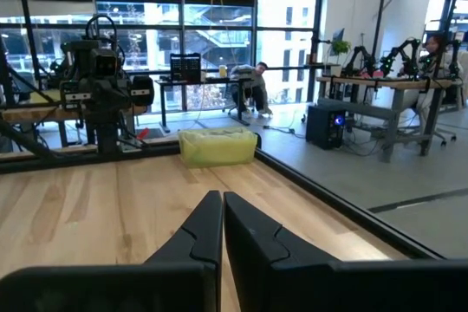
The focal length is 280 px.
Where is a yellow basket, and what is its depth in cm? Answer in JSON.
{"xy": [221, 146], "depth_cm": 67.3}
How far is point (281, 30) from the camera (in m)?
4.489
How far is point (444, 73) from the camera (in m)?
2.945
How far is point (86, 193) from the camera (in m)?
0.552
